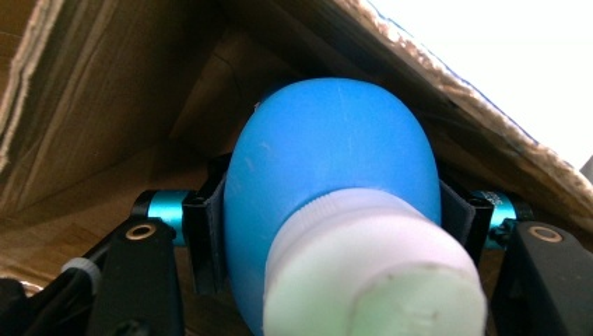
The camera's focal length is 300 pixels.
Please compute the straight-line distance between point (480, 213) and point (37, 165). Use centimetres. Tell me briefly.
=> The direct distance between point (480, 213) and point (37, 165) works out to 12.1 cm.
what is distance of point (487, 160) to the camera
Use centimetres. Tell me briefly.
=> In camera coordinates, point (487, 160) has a depth of 10.4 cm.
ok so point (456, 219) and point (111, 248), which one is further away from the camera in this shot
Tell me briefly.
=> Out of point (456, 219) and point (111, 248), the one further from the camera is point (456, 219).
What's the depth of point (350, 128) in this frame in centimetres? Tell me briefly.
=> From where the picture was taken, point (350, 128) is about 8.1 cm away.
